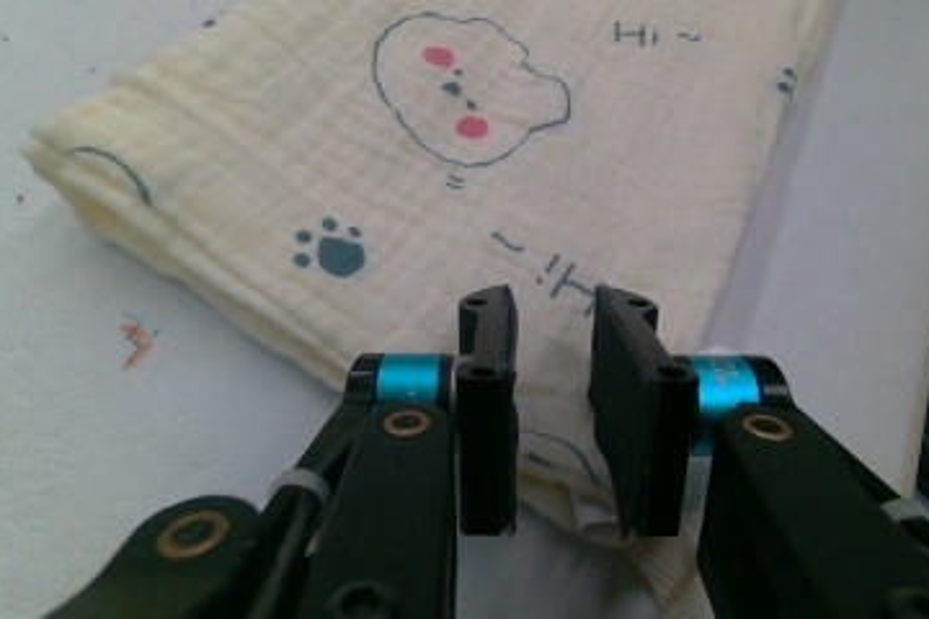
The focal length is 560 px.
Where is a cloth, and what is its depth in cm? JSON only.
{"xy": [354, 161], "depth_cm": 13.6}
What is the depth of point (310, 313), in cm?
11.8
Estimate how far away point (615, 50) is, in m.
0.175
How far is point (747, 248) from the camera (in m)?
0.138
